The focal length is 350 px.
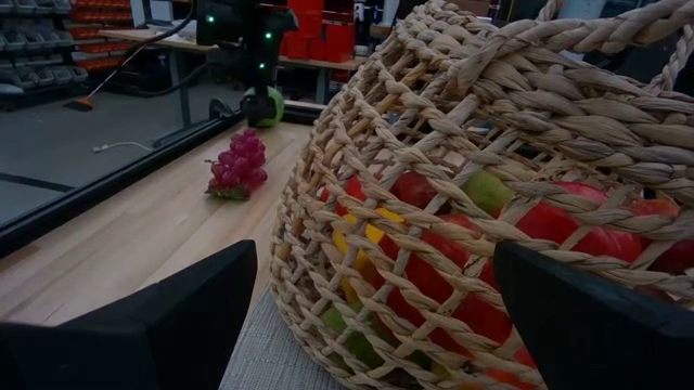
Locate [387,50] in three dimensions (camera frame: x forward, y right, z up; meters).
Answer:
(0.185, 0.020, 0.078)

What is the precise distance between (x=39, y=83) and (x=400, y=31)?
4.375 m

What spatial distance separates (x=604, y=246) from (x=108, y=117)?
3811mm

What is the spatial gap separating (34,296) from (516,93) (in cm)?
36.5

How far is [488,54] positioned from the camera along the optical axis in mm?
130

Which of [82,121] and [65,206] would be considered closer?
[65,206]

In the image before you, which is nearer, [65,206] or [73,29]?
[65,206]

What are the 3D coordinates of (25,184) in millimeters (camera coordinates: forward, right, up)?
(1991, -1860, 78)

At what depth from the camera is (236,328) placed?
0.303 feet

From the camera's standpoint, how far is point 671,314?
6.2cm

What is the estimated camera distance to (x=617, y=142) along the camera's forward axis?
0.363 feet

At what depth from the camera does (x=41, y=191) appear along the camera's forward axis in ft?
6.395

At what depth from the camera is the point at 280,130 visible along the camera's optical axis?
26.93 inches

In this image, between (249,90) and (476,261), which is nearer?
(476,261)

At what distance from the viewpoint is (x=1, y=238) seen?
31.5cm

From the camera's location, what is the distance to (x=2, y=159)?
2233mm

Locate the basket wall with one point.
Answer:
(455,163)

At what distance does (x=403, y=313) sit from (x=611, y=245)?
0.088 metres
